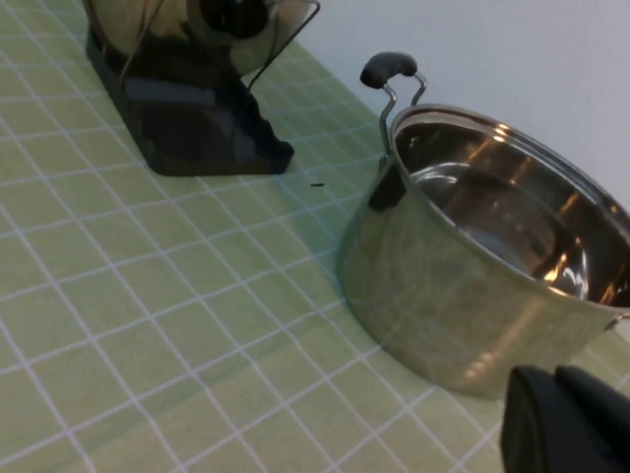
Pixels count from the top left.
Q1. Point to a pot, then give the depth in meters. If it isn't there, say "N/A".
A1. column 472, row 246, 0.387 m

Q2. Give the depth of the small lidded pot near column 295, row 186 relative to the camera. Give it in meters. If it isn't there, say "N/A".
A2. N/A

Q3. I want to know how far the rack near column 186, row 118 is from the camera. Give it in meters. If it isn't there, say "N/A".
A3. 0.584

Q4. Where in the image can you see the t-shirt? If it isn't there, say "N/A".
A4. N/A

